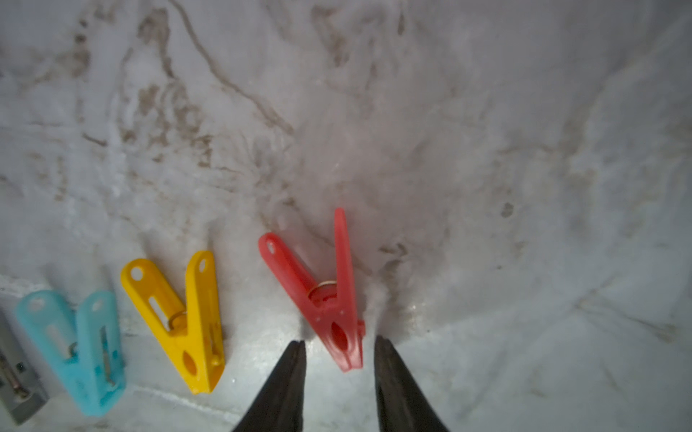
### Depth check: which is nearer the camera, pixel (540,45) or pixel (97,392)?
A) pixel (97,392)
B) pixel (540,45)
B

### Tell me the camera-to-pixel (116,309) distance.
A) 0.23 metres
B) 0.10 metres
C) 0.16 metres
B

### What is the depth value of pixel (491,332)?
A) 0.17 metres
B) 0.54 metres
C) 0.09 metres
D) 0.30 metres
C

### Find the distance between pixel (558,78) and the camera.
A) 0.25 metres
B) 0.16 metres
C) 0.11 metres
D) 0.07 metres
D

